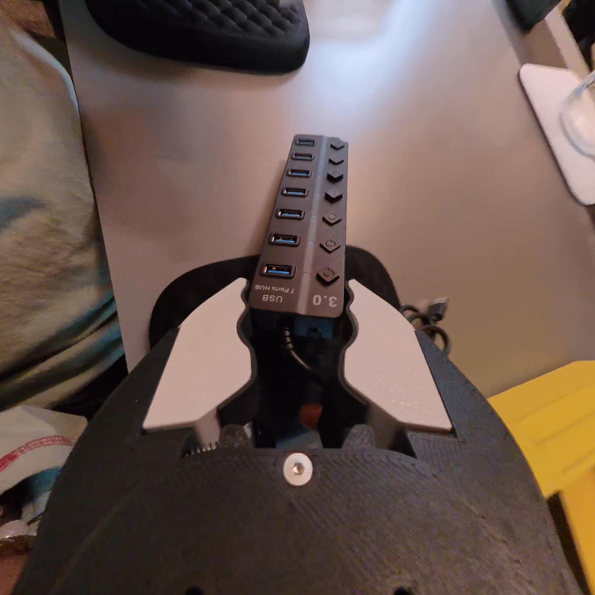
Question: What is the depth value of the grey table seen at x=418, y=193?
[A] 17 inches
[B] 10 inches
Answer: [B] 10 inches

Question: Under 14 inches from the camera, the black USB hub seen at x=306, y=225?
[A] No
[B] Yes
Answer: [B] Yes

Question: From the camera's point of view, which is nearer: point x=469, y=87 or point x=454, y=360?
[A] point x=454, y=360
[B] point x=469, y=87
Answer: [A] point x=454, y=360

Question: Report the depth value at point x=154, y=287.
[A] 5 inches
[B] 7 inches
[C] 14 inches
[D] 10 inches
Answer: [B] 7 inches

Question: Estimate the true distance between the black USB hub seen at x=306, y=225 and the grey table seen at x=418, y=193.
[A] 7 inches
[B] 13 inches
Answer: [A] 7 inches

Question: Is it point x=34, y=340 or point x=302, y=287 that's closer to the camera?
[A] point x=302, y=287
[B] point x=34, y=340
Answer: [A] point x=302, y=287

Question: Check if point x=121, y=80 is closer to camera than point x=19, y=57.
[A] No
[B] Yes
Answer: [A] No

